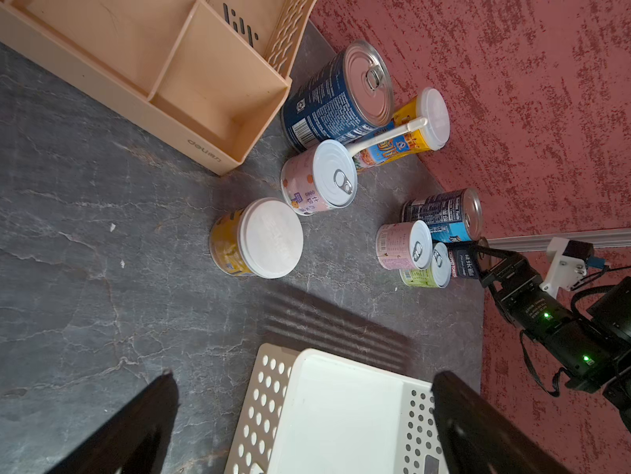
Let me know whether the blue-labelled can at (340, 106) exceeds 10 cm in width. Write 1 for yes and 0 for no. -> 0
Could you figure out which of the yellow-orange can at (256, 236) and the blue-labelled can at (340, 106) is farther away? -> The blue-labelled can.
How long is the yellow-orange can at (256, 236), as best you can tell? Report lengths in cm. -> 9.1 cm.
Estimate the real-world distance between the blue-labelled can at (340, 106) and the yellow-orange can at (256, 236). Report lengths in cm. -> 16.0 cm.
